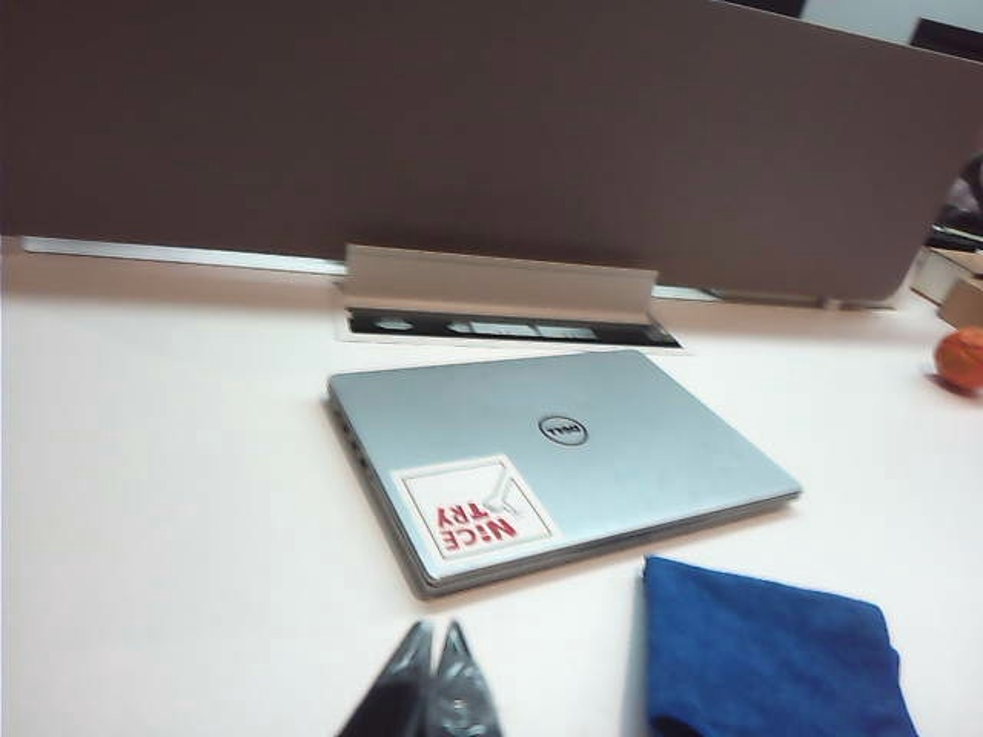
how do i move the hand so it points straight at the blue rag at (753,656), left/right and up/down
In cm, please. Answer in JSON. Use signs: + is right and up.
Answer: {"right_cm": 15, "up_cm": -26}
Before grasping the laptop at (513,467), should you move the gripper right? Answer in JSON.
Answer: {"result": true}
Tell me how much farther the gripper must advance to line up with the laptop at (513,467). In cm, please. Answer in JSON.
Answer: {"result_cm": 35}
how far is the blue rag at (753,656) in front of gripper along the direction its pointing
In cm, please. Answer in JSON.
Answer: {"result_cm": 21}
